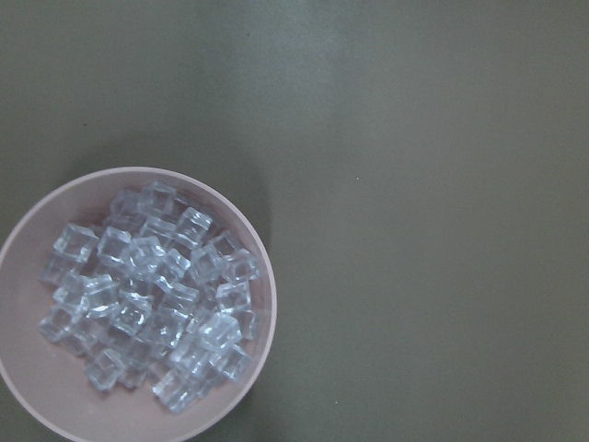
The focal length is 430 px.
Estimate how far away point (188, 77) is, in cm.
39.9
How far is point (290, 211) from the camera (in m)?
0.403
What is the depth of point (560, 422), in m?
0.417
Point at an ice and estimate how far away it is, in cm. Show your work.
Pixel: (76, 241)
Opposite edges: (61, 234), (90, 250)
Size in the image = √((90 - 61)² + (250 - 234)²) = 33 px
Physical size ≈ 2.5 cm
Depth = focal length · physical size / size in the image = 430 · 2.5 / 33 = 32.6 cm
